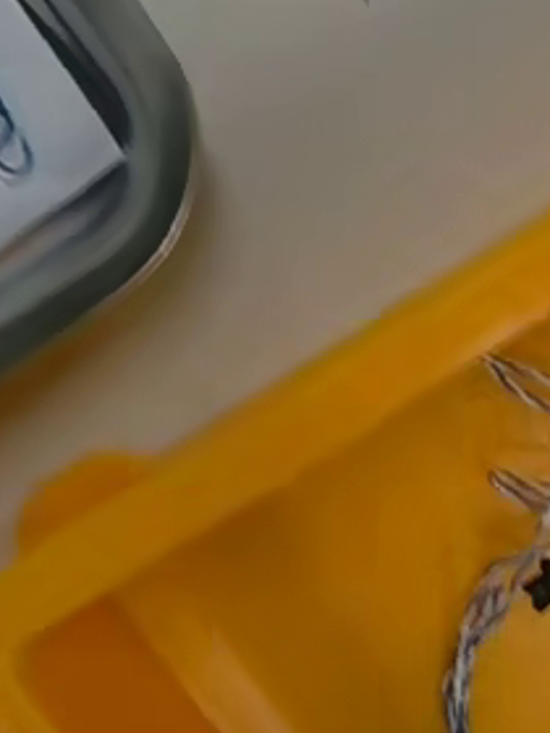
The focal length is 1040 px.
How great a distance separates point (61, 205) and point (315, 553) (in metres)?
0.115

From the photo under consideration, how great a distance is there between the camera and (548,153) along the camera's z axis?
0.865 feet

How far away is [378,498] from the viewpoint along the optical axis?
0.283 meters

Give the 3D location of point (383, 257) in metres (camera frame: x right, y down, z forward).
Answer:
(0.028, -0.028, 0.268)

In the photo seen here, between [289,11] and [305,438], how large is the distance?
0.109 meters

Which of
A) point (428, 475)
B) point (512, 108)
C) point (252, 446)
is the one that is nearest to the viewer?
point (252, 446)

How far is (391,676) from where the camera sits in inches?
11.74

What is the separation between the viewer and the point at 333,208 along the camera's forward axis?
0.263 meters

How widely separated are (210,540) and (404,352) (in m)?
0.102

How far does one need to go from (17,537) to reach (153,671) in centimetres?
5.2

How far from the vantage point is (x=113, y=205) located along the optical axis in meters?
0.256

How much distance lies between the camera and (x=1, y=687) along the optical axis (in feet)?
0.713

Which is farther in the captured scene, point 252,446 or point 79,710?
point 79,710

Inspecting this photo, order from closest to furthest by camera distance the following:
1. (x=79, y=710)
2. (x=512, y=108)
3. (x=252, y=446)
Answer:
(x=252, y=446) → (x=79, y=710) → (x=512, y=108)

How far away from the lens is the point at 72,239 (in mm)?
260

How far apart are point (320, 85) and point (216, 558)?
12.9 centimetres

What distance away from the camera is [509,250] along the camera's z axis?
0.673 feet

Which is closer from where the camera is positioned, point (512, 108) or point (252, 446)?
point (252, 446)

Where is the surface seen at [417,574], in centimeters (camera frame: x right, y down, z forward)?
(4.0, 5.8, 29.0)

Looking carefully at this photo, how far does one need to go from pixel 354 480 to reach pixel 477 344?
8.5 centimetres

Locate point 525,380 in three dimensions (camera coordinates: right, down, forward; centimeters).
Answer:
(6.7, 0.4, 27.5)

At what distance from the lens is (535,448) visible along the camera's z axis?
283 mm
